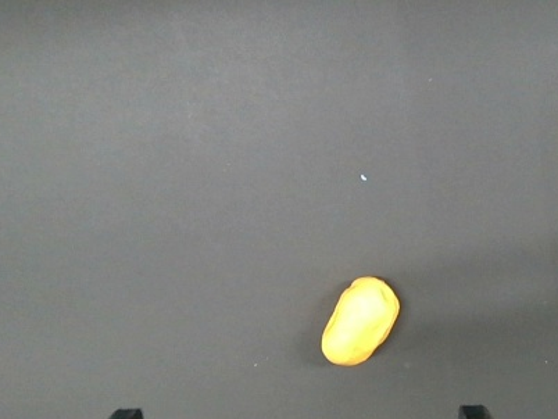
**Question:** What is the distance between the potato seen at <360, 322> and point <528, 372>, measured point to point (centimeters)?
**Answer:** My estimate is 20.2 centimeters.

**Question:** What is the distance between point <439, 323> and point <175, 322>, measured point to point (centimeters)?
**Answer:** My estimate is 27.4 centimeters.

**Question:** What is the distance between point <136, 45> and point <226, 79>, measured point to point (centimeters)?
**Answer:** My estimate is 9.3 centimeters.

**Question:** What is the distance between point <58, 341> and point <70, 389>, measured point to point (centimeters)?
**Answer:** My estimate is 5.3 centimeters.

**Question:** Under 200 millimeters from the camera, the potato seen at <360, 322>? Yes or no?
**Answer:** No

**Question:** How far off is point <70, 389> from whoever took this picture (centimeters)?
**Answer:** It's 58.7 centimeters away.

